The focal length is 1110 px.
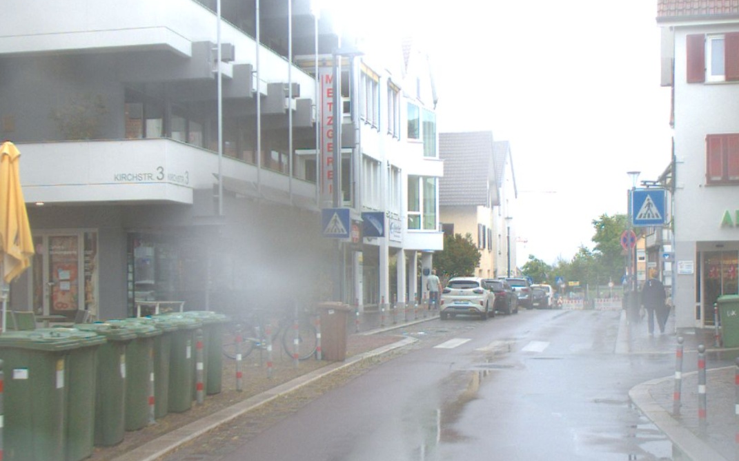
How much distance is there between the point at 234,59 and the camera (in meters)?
29.8

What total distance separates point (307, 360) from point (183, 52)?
32.8ft

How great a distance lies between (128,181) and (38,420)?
736 inches

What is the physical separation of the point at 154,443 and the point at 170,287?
20915 millimetres

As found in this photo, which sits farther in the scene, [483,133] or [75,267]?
[483,133]

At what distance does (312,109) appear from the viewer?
37.0m

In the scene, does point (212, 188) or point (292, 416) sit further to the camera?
point (212, 188)

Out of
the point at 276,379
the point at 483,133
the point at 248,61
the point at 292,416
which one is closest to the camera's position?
the point at 292,416

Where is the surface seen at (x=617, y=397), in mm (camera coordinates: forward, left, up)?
(15476, -3494, -2247)

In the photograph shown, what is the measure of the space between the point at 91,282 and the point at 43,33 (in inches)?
235

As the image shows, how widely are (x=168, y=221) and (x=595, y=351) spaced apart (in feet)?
36.3

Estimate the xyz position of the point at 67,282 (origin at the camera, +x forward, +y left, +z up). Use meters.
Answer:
(28.85, 7.74, -1.30)

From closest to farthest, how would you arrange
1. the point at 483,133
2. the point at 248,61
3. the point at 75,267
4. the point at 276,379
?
1. the point at 276,379
2. the point at 75,267
3. the point at 248,61
4. the point at 483,133

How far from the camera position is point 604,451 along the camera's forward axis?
10624mm

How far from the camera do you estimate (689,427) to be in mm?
12098

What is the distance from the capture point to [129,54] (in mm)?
28674

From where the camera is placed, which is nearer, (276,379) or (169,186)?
(276,379)

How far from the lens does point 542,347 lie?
26.3 m

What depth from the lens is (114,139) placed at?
28.6 metres

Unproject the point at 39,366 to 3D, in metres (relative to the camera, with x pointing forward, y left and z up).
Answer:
(8.53, 2.51, -0.99)

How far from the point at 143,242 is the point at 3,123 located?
4851 millimetres

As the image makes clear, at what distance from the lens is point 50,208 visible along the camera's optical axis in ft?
95.0

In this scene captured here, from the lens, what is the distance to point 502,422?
12.3 meters
